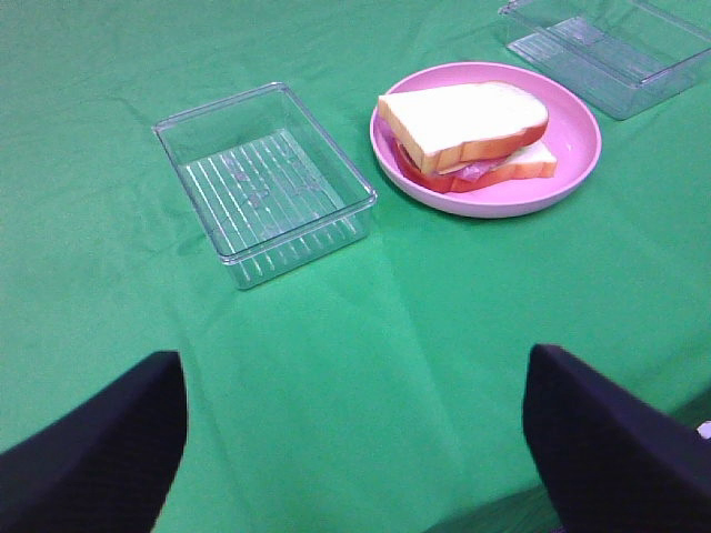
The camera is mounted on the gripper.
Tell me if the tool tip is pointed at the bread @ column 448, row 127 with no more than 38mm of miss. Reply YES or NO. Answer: NO
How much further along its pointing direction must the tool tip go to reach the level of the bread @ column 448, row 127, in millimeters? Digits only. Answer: 382
